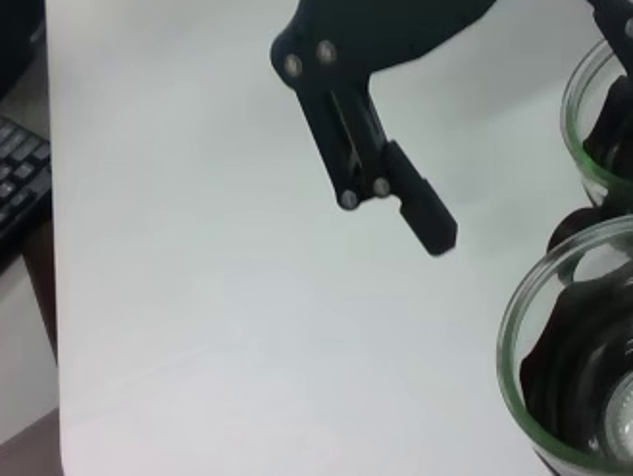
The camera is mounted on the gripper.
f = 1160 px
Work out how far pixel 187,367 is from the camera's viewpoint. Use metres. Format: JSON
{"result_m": 0.418}
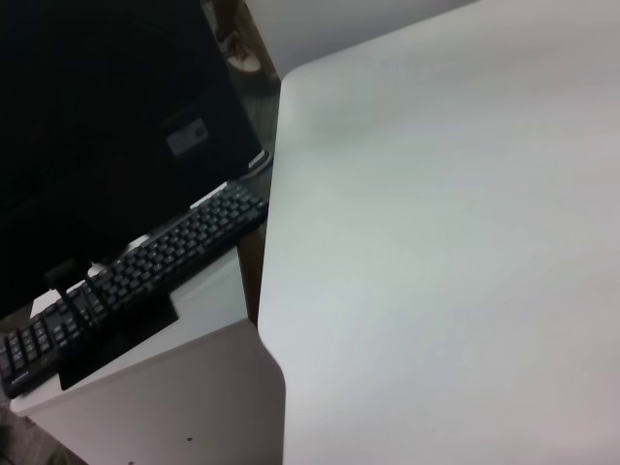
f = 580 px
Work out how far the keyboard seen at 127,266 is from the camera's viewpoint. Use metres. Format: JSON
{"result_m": 0.861}
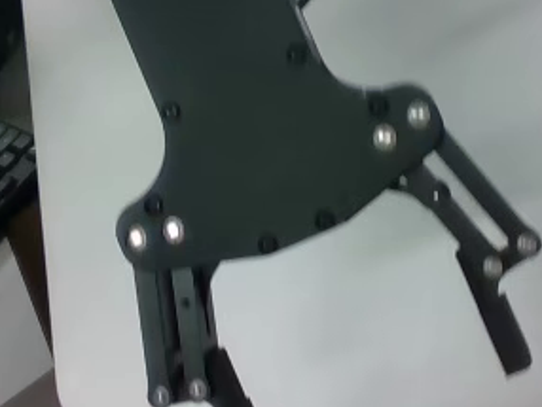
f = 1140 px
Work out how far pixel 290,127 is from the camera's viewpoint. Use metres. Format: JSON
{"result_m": 0.265}
